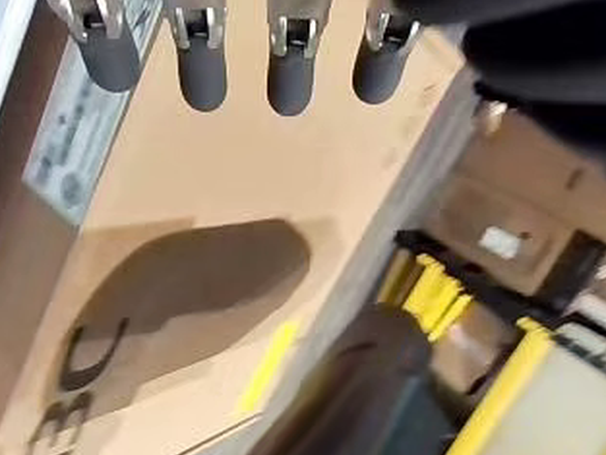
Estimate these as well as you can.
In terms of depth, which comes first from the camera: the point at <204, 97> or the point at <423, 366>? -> The point at <204, 97>
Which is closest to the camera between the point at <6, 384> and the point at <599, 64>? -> The point at <599, 64>
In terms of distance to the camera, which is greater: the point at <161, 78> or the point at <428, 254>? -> The point at <428, 254>
